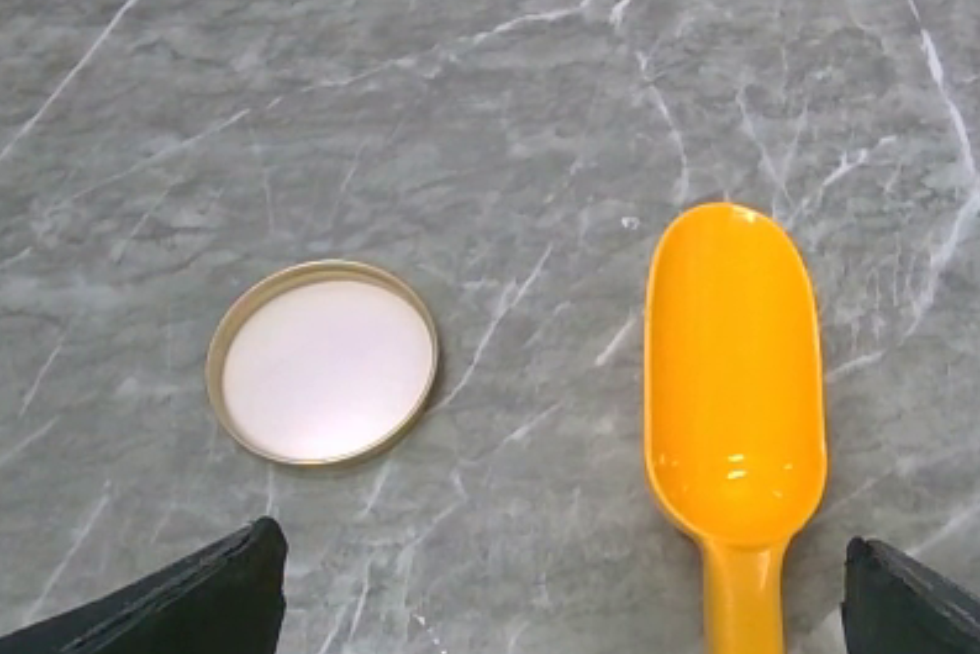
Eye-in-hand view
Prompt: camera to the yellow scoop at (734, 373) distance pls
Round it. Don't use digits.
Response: Thirty-three centimetres

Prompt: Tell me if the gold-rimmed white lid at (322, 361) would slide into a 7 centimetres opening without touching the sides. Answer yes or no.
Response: No

